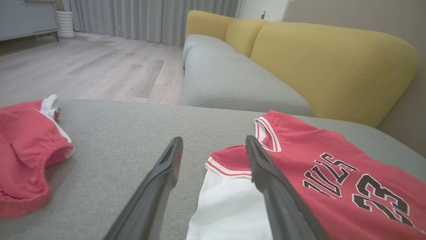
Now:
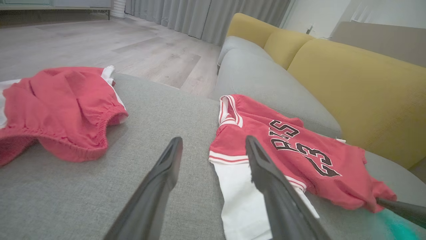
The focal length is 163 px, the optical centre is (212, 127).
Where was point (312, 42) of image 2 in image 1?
[267, 26]
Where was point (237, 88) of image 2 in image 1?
[202, 87]
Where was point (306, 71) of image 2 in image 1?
[268, 55]
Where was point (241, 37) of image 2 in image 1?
[201, 34]
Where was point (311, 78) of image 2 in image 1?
[273, 61]
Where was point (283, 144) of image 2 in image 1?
hidden
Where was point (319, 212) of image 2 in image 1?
hidden
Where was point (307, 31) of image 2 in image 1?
[262, 16]
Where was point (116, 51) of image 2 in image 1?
[71, 74]
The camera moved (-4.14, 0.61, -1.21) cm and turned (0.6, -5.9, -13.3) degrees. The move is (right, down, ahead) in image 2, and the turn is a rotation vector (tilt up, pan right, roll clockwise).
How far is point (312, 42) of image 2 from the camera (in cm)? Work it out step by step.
In image 1: (267, 26)
Lens distortion: small
Without the rotation = (267, 26) rotated by (-0.6, 5.9, 13.3) degrees = (309, 41)
Shift in x = 309 - 312 = -3 px, too small to triangulate
Estimated depth ≈ 133.6 cm
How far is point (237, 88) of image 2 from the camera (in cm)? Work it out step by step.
In image 1: (202, 87)
Lens distortion: small
Without the rotation = (202, 87) rotated by (-0.6, 5.9, 13.3) degrees = (228, 89)
Shift in x = 228 - 237 = -9 px, too small to triangulate
Estimated depth ≈ 68.5 cm
